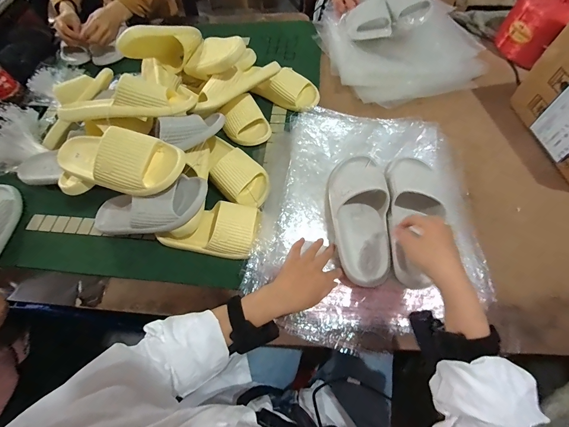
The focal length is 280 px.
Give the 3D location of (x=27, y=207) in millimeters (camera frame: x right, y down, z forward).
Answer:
(-570, -14, 614)

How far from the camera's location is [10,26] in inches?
33.19

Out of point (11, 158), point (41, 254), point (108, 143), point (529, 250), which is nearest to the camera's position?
point (108, 143)

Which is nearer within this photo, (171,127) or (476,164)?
(171,127)

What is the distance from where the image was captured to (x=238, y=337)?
0.433 m

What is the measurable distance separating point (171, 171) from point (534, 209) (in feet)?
2.276

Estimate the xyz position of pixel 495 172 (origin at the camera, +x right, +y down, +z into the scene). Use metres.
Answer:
(0.453, -0.088, 0.595)

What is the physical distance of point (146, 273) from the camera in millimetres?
627

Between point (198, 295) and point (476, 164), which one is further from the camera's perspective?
point (476, 164)

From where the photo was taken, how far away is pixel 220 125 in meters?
0.566

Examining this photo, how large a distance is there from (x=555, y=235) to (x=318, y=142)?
1.557 feet

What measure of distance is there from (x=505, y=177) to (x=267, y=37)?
75.2 cm

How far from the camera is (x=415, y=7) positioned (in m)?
0.723

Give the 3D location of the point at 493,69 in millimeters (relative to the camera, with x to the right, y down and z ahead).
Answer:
(539, -370, 714)

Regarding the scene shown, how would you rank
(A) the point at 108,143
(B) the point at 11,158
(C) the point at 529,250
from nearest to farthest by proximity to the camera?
(A) the point at 108,143
(C) the point at 529,250
(B) the point at 11,158

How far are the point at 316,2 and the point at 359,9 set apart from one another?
1.360ft

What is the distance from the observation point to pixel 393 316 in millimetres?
486

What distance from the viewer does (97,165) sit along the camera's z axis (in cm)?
46.7

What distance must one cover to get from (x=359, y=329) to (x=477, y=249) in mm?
266

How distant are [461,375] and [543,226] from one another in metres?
0.397

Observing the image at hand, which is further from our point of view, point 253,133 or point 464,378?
point 253,133

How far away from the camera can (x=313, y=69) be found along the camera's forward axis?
0.779 m

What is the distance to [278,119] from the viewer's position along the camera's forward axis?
698 mm
